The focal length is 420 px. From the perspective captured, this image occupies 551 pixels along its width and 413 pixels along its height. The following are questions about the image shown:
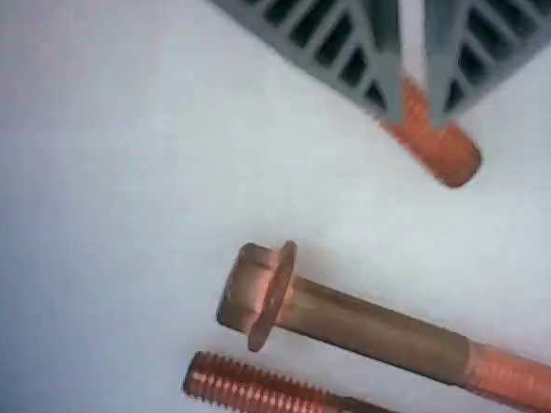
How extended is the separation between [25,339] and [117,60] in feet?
0.417

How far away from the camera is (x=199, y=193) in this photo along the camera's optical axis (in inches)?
7.15

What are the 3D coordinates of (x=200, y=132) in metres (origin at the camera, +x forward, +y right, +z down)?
(0.191, -0.034, -0.033)

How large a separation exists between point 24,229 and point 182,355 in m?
0.084

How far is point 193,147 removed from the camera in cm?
18.9

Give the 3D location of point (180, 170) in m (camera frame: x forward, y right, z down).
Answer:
(0.186, -0.041, -0.016)

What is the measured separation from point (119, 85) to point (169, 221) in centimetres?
7.1

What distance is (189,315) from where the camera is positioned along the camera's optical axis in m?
0.166

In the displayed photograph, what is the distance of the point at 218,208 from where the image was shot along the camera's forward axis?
179 mm

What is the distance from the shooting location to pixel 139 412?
15.6 cm

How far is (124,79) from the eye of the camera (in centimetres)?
20.0

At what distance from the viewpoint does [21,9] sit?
0.210 m

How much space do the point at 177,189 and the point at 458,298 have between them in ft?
0.403

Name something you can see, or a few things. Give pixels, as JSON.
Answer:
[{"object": "copper threaded bolt", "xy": [436, 149]}]

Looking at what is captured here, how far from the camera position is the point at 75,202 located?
0.181m
